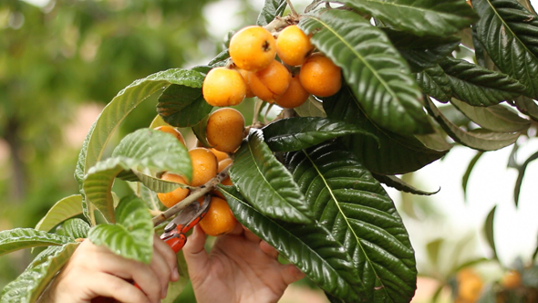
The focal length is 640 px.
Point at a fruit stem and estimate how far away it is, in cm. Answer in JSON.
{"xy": [191, 197], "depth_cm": 58.5}
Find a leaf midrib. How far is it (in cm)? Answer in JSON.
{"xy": [346, 223], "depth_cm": 55.7}
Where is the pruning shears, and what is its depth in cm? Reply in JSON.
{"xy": [184, 224], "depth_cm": 58.4}
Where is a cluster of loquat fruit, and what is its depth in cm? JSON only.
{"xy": [272, 70], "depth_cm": 53.8}
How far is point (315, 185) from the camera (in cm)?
57.2
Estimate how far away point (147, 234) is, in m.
0.478
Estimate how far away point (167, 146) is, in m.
0.484
